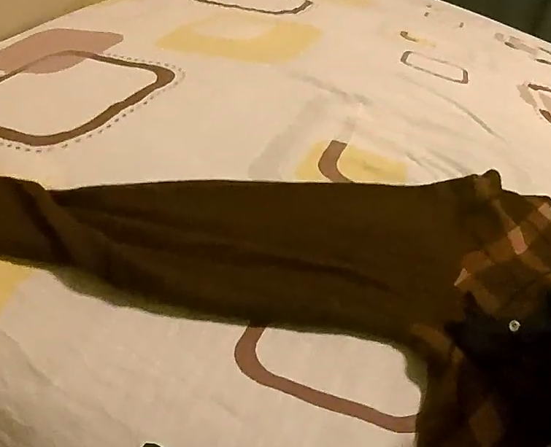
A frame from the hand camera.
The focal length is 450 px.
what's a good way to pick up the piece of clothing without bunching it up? pinch it gently near the shoulder and lift slowly so the fabric hangs freely.
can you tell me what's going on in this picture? a long-sleeved garment is lying on a bed or similar surface, with one sleeve stretched out to the left. the sheet under it is pale with a pattern of rounded squares, and the lighting is dim and warm.
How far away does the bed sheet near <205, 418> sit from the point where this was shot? 17.9 centimeters.
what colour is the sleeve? dark brown
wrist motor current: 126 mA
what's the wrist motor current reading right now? 126 mA
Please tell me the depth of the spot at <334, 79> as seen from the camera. 51.3 centimeters.
